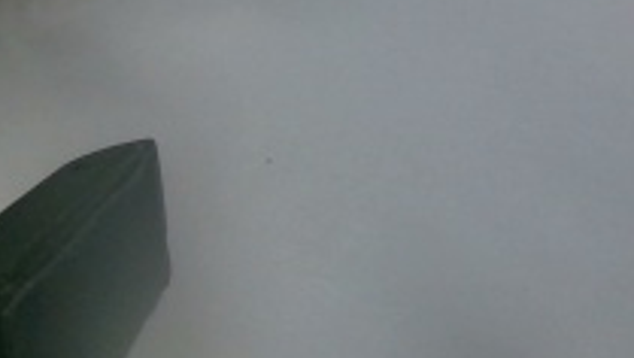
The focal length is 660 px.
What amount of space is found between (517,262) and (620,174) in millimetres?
46

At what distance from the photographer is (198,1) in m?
0.336

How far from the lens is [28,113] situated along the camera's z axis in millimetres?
295

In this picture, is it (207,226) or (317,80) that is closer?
(207,226)

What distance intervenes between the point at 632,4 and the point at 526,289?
14.3 centimetres

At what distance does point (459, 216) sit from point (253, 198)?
7.0 centimetres

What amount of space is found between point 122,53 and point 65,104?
0.122 feet

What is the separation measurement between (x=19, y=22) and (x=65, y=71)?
6.6 cm

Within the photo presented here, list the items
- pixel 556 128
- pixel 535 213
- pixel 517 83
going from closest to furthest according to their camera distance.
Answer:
1. pixel 535 213
2. pixel 556 128
3. pixel 517 83

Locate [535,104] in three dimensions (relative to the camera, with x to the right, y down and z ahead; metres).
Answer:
(0.077, -0.026, 0.224)

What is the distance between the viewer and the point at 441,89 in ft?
0.796

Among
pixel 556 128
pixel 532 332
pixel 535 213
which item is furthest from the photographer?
pixel 556 128

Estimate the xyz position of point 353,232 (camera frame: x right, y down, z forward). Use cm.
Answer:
(1.2, 1.6, 20.6)

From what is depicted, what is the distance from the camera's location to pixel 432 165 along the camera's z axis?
217 mm

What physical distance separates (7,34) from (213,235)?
19.9 centimetres

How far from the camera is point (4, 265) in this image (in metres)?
0.067

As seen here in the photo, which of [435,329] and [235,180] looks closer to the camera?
[435,329]

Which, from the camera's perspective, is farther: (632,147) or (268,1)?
(268,1)

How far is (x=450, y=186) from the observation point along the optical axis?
0.209 meters

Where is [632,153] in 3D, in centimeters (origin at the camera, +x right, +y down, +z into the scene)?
(10.0, -0.8, 19.7)

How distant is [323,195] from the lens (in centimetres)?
22.1

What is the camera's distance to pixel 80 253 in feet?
0.244

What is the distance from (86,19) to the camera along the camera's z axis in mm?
345
